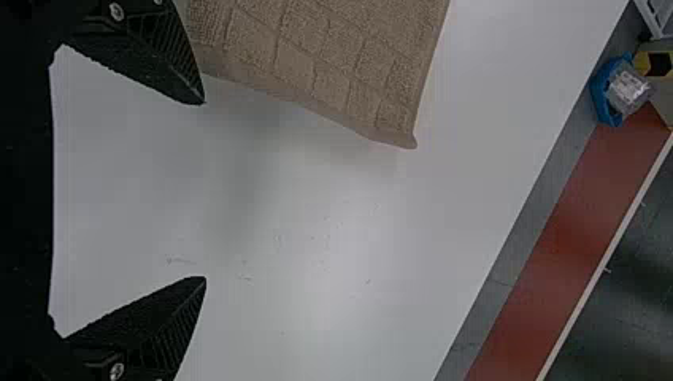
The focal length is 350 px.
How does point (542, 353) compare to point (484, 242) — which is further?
point (542, 353)

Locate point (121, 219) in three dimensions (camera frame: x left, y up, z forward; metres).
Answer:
(0.134, -0.019, 0.208)

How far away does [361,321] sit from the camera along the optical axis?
0.325 m

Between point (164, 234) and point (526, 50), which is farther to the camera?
point (526, 50)

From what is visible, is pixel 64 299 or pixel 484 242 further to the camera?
pixel 484 242

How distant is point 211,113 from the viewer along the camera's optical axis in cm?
21.5

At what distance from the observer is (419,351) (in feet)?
1.246

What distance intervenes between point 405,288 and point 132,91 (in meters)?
0.279

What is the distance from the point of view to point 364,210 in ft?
0.951

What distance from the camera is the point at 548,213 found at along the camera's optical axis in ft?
6.256

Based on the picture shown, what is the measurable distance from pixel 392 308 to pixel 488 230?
13.5cm

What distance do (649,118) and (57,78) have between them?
286.3 cm

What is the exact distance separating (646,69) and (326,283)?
233.2 centimetres

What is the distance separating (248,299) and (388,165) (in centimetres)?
15.3

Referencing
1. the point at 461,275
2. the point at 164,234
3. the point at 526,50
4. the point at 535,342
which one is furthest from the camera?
the point at 535,342

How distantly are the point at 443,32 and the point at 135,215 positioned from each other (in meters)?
0.260

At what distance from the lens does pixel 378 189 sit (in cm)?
29.1

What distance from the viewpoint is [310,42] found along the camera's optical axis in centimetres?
21.6

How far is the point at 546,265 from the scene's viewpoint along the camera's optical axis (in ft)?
6.772

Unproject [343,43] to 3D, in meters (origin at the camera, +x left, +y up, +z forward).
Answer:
(-0.001, 0.096, 0.228)

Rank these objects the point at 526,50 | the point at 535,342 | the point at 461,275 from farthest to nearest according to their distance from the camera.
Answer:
the point at 535,342 > the point at 461,275 > the point at 526,50

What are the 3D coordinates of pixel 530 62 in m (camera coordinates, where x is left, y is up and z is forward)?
(-0.182, 0.122, 0.329)

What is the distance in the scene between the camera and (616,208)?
2.271 metres
